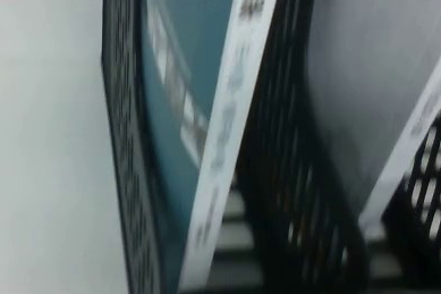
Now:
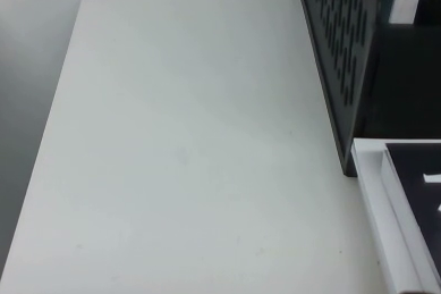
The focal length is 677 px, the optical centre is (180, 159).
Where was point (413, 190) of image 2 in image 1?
out of view
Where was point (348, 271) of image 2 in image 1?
out of view
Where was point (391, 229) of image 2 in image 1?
out of view
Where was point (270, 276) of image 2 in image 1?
out of view
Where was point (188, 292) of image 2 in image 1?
out of view
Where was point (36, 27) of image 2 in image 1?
out of view
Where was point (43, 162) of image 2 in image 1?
out of view
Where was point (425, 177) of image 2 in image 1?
out of view
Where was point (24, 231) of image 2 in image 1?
out of view
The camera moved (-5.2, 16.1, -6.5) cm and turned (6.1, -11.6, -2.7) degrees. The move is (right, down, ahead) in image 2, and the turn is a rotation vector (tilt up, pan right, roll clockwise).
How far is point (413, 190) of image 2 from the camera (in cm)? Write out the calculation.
Same point in image 1: out of view, so can't triangulate
Depth ≈ 30.9 cm
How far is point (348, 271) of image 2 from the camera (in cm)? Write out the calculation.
Same point in image 1: out of view, so can't triangulate
Depth ≈ 32.8 cm
